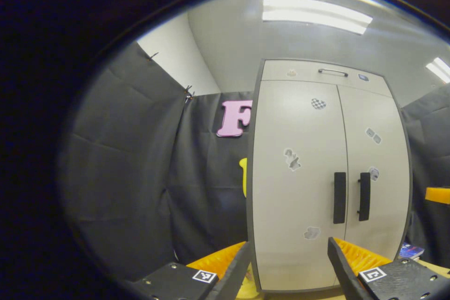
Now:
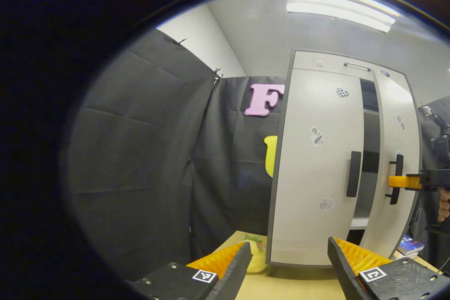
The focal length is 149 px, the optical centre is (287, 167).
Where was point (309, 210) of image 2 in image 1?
[294, 242]
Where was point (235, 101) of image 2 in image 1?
[207, 121]
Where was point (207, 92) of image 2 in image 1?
[179, 112]
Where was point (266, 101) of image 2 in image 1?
[239, 120]
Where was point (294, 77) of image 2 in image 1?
[263, 89]
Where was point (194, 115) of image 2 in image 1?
[166, 138]
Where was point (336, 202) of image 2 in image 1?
[322, 230]
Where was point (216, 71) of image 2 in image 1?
[187, 88]
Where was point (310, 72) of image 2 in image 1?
[281, 83]
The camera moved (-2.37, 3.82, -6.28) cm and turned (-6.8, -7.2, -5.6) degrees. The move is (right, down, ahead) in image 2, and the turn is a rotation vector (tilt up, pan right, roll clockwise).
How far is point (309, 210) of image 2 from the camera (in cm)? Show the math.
Same point in image 1: (294, 242)
Lens distortion: too large to triangulate
Depth by eye ≈ 44.4 cm
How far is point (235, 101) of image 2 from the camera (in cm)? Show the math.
Same point in image 1: (207, 121)
Lens distortion: too large to triangulate
Depth by eye ≈ 104.3 cm
